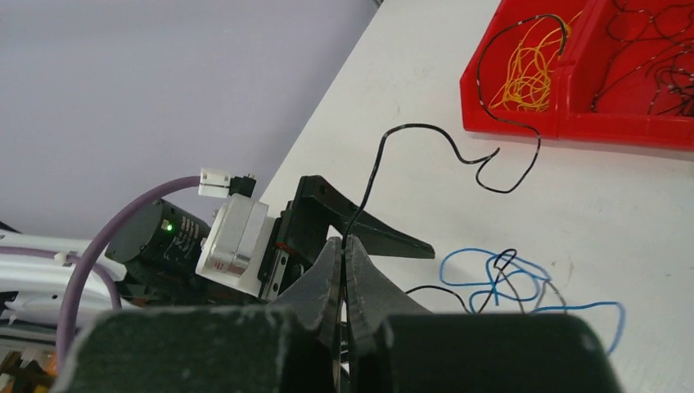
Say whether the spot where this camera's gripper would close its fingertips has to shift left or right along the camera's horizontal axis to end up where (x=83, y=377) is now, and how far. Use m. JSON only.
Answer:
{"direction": "left", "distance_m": 0.020}

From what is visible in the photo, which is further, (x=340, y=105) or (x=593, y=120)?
(x=340, y=105)

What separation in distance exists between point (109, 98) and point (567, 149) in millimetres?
743

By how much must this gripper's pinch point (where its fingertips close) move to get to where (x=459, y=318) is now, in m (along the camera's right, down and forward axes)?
(0.012, -0.006, -0.118)

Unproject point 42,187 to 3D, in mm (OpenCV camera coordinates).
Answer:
(-549, -10, 634)

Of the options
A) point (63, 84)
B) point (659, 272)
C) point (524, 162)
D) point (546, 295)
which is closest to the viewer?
point (659, 272)

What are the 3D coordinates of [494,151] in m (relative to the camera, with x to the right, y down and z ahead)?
(0.196, -0.057, 0.459)

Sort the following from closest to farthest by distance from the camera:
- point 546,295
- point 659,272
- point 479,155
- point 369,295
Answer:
point 369,295
point 659,272
point 546,295
point 479,155

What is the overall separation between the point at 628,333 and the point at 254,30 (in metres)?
0.792

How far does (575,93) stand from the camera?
1.187 feet

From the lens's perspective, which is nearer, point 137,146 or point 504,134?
point 504,134

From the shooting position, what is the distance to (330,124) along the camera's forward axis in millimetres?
748

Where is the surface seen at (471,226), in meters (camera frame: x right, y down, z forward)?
(0.157, 0.039, 0.432)

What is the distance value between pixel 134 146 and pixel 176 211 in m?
0.529

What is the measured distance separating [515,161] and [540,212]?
77mm

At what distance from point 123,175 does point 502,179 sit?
2.258 feet

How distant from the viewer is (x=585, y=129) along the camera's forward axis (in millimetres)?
360

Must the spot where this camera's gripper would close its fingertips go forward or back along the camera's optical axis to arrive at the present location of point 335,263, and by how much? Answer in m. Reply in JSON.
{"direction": "back", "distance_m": 0.043}

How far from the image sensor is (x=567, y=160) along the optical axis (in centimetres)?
39.3

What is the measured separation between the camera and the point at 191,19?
2.246 ft

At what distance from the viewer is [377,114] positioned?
660 mm

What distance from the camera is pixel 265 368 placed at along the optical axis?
0.029 meters

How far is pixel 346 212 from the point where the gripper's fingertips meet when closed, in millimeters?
133

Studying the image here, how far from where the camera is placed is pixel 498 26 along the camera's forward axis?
45.9 centimetres

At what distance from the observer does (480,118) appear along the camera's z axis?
44.8 cm

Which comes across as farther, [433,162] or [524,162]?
[433,162]

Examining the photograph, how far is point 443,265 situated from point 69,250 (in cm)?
39.5
